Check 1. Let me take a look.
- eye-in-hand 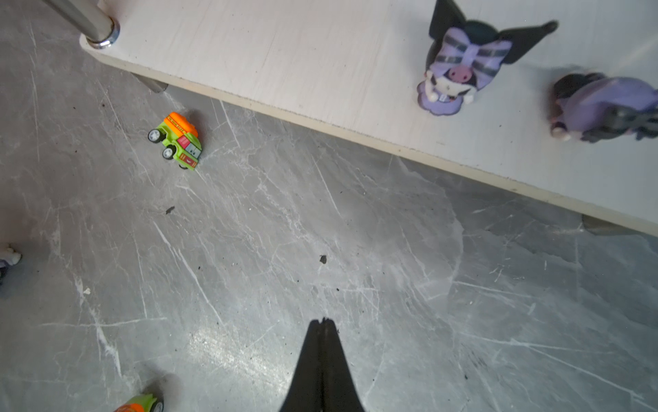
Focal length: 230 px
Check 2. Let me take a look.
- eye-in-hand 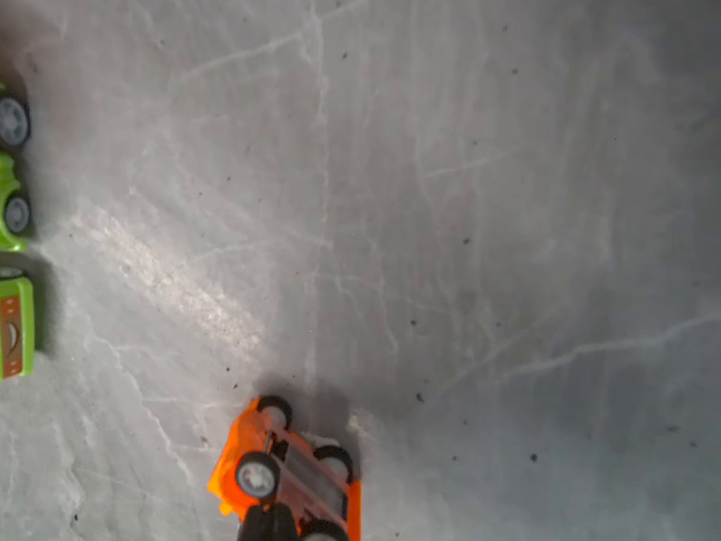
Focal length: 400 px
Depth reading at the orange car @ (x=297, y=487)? 3.9in
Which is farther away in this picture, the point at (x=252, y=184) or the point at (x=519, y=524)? The point at (x=519, y=524)
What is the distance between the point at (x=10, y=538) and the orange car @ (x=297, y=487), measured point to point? 5.4in
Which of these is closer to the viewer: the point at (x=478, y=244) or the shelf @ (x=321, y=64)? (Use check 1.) The shelf @ (x=321, y=64)
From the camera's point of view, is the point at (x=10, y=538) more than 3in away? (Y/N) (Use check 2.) Y
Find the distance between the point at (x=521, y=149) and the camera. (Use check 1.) 6.1in
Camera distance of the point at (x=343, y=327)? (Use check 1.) 8.1in
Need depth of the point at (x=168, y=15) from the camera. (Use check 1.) 7.9in
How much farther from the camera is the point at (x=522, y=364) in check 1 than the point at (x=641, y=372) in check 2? 2.8in
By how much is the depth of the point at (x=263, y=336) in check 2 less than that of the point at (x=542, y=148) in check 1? 1.6in
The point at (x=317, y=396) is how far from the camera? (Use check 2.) 4.7in
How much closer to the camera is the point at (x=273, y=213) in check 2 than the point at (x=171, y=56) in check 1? 3.4in
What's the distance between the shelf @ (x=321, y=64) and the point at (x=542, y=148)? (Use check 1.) 6.5in
